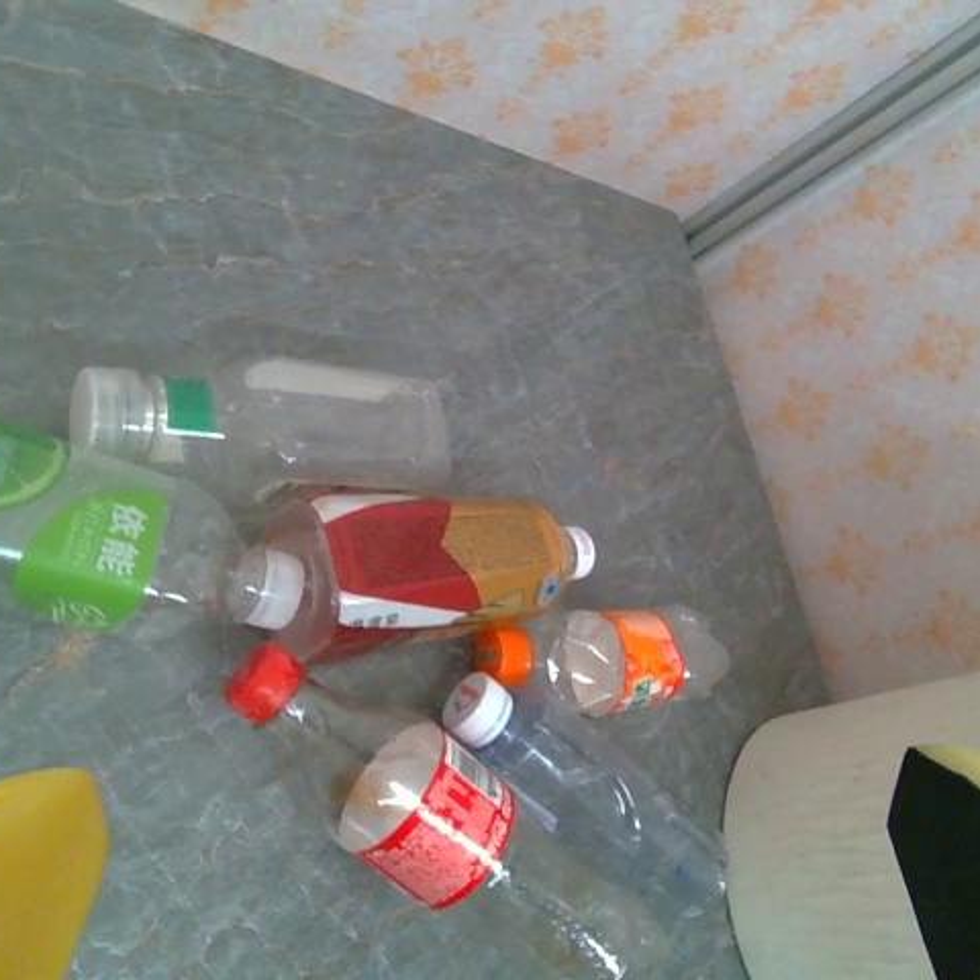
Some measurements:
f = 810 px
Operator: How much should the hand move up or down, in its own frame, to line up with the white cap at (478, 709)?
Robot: Go 0.18 m down.
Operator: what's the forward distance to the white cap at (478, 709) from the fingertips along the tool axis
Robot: It's 0.22 m.
